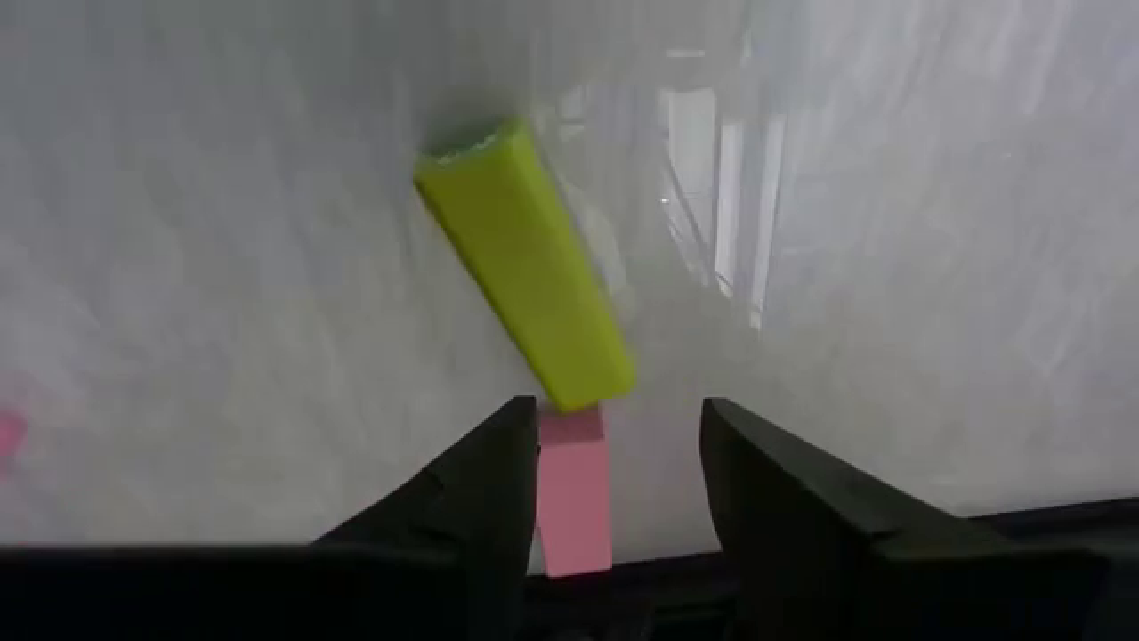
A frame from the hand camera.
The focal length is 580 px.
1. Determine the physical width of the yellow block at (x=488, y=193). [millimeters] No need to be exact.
25 millimetres
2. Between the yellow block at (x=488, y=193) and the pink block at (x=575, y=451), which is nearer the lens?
the yellow block
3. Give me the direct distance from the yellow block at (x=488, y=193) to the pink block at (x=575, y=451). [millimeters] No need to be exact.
79 millimetres
